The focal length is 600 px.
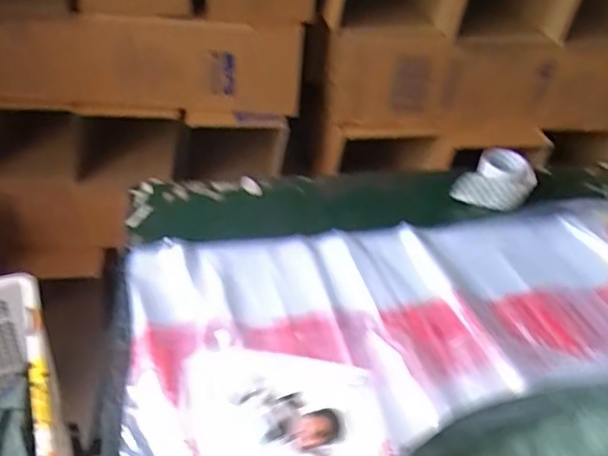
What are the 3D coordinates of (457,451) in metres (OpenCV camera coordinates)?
(0.123, 0.179, 0.483)

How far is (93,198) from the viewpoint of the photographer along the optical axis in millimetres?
1408

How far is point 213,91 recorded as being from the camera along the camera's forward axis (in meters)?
1.21

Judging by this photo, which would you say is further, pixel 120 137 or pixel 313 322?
pixel 120 137

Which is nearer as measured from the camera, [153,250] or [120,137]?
[153,250]

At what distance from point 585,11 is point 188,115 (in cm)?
79.0

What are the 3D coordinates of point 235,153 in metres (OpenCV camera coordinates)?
(-0.158, -0.172, 1.387)

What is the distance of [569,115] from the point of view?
1.31 metres

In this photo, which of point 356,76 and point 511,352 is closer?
point 511,352

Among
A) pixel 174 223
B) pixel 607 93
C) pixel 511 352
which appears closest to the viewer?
pixel 511 352

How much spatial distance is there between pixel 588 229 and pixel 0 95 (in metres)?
1.08

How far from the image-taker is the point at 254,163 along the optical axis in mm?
1430

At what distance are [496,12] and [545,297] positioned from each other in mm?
574

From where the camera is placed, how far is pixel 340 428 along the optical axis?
491mm

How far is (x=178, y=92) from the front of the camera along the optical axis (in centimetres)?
118.9

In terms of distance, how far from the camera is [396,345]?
0.78 m

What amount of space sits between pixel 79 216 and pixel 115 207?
8.6cm

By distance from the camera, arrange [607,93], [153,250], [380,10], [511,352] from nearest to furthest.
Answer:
[511,352] → [153,250] → [380,10] → [607,93]

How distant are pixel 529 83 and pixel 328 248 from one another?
24.46 inches

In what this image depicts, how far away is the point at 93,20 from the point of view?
0.96 m

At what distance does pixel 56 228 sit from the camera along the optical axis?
1.43 metres

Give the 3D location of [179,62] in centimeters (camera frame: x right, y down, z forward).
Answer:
(-23.3, -31.0, 112.1)

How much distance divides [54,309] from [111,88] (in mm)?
603
